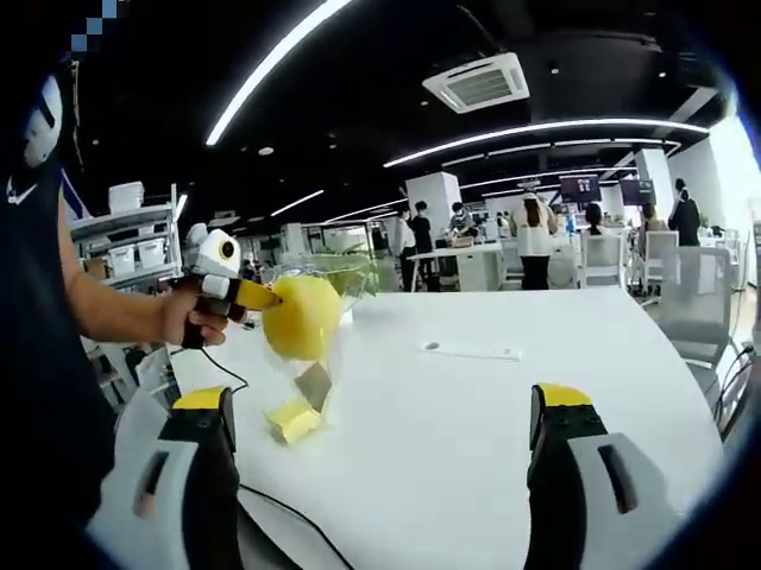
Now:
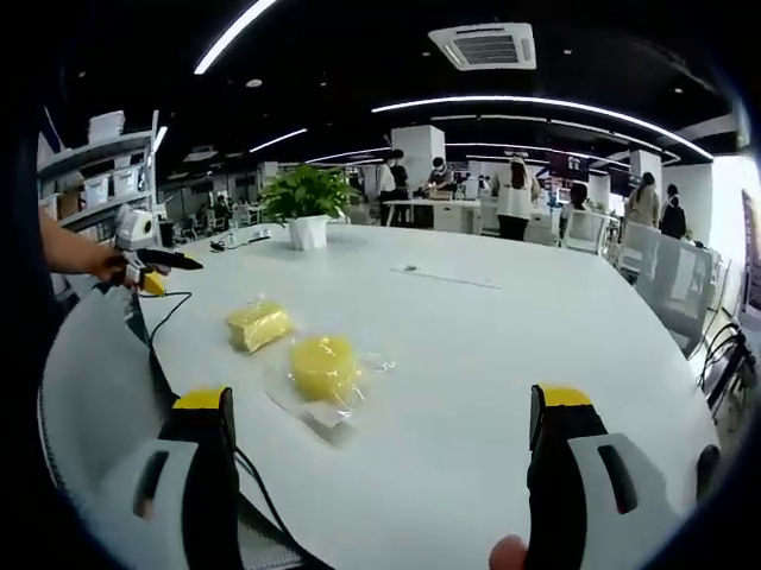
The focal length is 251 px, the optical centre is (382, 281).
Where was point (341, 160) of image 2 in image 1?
[362, 216]
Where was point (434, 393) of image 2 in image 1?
[446, 479]
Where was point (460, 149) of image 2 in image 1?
[475, 189]
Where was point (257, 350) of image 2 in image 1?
[296, 443]
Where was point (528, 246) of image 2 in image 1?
[549, 294]
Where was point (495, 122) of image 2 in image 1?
[502, 157]
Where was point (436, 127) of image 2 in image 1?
[448, 173]
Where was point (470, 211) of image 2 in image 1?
[493, 254]
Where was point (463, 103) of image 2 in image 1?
[468, 145]
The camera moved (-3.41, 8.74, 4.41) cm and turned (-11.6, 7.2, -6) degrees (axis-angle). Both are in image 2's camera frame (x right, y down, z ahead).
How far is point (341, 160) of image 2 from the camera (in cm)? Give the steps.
Match in image 1: (362, 216)
Lens distortion: too large to triangulate
Depth by eye ≈ 550.6 cm
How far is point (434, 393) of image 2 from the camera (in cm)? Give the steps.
Match in image 1: (446, 479)
Lens distortion: too large to triangulate
Depth by eye ≈ 26.1 cm
